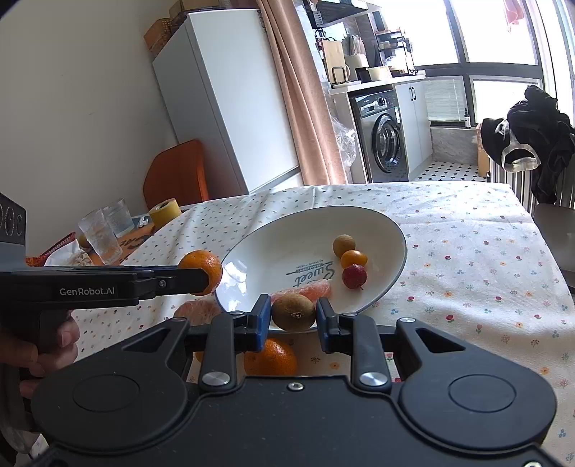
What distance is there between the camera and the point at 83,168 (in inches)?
39.94

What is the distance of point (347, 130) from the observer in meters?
1.424

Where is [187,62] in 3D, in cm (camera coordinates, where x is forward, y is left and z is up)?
(91.0, 46.3, 75.7)

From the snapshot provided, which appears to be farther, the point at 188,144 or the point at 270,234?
the point at 188,144

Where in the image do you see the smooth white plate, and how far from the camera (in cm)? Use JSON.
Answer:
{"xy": [391, 230], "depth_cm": 27.8}

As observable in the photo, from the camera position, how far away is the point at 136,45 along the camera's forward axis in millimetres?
1017

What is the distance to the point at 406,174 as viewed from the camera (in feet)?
6.640

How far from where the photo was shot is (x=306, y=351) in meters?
0.219

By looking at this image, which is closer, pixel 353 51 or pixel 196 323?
pixel 196 323

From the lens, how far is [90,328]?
1.054ft

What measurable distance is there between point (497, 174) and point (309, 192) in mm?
929

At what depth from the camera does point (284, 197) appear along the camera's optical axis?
20.71 inches

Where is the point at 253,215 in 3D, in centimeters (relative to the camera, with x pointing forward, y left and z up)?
(51.1, 7.9, 4.2)

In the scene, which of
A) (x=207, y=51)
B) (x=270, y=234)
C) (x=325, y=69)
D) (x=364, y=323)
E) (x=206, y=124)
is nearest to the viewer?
(x=364, y=323)

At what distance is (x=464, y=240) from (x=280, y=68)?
3.822 ft

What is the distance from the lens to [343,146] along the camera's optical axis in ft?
4.692

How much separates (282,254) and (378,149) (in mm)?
1607

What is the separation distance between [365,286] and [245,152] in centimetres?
96.6

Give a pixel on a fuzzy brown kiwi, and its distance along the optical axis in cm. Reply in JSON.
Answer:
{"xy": [293, 310], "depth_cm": 12.5}
